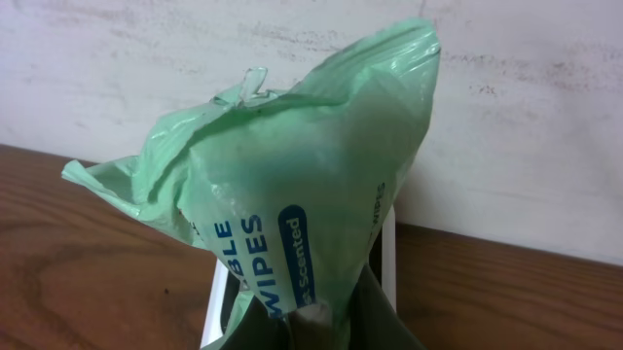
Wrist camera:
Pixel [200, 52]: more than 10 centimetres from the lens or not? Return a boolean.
true

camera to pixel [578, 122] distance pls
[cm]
It's roughly 17.1 centimetres from the lens.

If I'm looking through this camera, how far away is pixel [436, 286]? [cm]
Roughly 22.8 centimetres.

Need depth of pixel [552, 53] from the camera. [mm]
Pixel [552, 53] sits about 151 millimetres away.

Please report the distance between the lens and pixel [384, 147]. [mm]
About 74 millimetres from the camera.

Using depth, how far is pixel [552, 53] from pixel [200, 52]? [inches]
Roughly 7.6 inches.

